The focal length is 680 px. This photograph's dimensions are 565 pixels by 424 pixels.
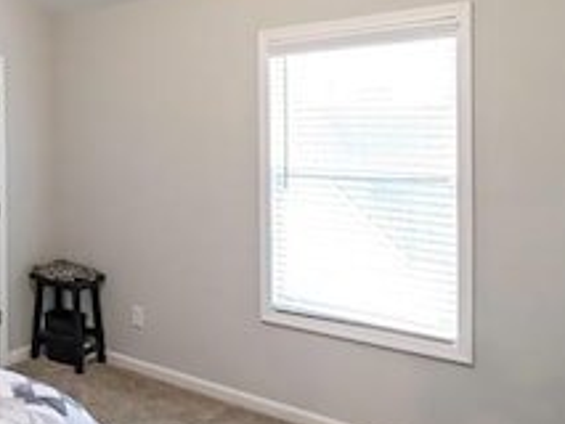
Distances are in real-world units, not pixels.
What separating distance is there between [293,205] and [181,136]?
2.49 feet

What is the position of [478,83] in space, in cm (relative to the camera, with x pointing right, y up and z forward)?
(74, 54, 306)

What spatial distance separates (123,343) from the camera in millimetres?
4186

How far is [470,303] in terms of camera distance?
3.16 metres

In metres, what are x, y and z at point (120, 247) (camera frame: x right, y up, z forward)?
(-1.02, -0.23, 4.12)

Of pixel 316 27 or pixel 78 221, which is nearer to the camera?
pixel 316 27

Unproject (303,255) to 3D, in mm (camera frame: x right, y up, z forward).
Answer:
(61, -212, 3581)

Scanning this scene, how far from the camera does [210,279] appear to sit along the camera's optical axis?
3834mm

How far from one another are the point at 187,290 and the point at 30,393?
2.16m

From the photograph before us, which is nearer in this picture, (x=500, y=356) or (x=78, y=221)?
(x=500, y=356)

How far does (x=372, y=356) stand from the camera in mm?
3405

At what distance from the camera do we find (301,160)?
3.53m

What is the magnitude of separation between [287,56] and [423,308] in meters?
1.33

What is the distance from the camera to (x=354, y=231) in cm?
345

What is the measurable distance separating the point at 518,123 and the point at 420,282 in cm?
79

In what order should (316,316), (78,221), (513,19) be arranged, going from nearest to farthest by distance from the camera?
(513,19)
(316,316)
(78,221)

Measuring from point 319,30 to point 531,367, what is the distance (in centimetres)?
167

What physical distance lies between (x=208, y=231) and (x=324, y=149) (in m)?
0.81

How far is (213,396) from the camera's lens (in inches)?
152

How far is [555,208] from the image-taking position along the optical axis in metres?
2.99

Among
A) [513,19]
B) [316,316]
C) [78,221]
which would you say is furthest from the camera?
[78,221]

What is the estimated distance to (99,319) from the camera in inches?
166
